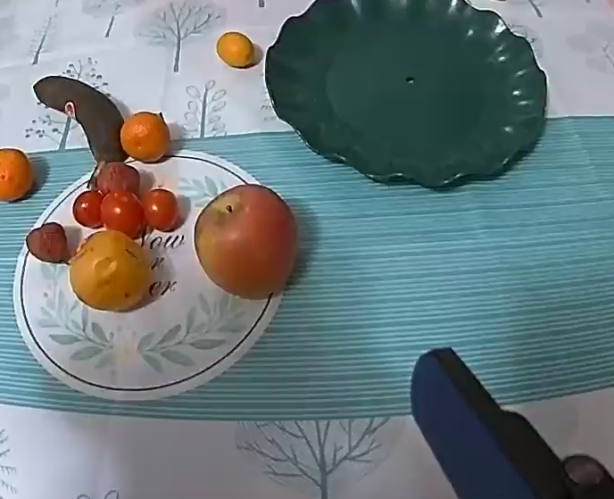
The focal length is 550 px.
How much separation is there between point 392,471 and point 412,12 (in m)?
0.401

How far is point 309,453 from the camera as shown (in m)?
0.306

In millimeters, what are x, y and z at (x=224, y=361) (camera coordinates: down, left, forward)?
(71, 50, 337)

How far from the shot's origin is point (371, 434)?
0.311 metres

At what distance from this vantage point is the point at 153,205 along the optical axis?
1.221ft

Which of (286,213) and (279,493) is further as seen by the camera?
(286,213)

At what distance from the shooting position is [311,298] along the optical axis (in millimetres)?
358

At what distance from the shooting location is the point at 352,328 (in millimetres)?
346

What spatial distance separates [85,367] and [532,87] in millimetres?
411

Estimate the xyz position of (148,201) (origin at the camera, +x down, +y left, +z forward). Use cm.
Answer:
(-3.4, 11.2, 37.4)

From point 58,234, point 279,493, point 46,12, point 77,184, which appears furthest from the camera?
point 46,12

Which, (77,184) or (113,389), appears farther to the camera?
(77,184)

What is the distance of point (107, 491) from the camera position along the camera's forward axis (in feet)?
0.958

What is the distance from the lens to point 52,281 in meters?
0.368

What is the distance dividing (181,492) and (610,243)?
0.340 metres

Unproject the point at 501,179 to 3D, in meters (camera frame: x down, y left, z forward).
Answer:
(-0.049, -0.152, 0.401)

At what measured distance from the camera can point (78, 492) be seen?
290mm

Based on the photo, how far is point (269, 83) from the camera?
42.7cm

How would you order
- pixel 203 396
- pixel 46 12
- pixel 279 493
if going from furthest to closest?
pixel 46 12 → pixel 203 396 → pixel 279 493

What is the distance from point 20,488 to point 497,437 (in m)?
0.311

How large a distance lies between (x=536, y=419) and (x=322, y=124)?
0.266 metres

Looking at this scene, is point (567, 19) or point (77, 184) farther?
point (567, 19)

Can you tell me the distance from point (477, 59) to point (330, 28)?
0.459ft
